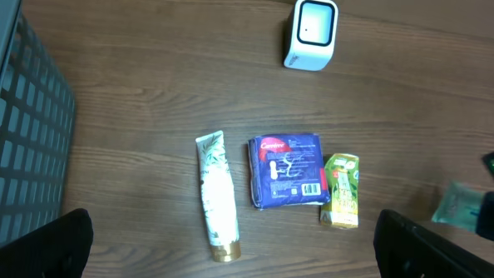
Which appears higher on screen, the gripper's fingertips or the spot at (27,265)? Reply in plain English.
In the shot, the gripper's fingertips appear higher than the spot at (27,265).
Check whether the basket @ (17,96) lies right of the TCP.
No.
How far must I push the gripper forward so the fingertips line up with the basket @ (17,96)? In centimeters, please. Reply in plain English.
That'd be 19.5 cm.
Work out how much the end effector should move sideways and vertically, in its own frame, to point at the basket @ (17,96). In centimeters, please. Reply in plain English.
It's 22.2 cm left and 2.0 cm down.
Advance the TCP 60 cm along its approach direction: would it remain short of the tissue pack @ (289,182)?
No.
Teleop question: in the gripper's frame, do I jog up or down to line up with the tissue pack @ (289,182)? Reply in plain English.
Move down.
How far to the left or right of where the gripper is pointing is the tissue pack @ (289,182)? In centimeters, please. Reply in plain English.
Close to 10.2 cm right.
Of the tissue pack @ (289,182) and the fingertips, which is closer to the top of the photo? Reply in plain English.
The tissue pack @ (289,182) is closer to the top edge than the fingertips.
